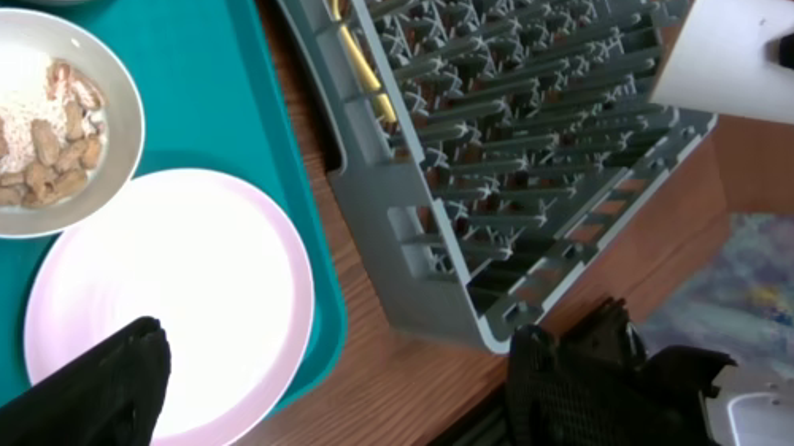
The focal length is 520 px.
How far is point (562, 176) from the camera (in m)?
0.558
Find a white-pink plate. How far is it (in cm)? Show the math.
Pixel: (185, 256)
Edges: (56, 241), (298, 362)
Apparent size = √((298 - 56)² + (362 - 241)²) = 271 px
True size ≈ 18.4 cm
Depth = focal length × true size / apparent size = 520 × 18.4 / 271 = 35.3 cm
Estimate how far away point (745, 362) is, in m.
0.901
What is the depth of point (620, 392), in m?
0.067
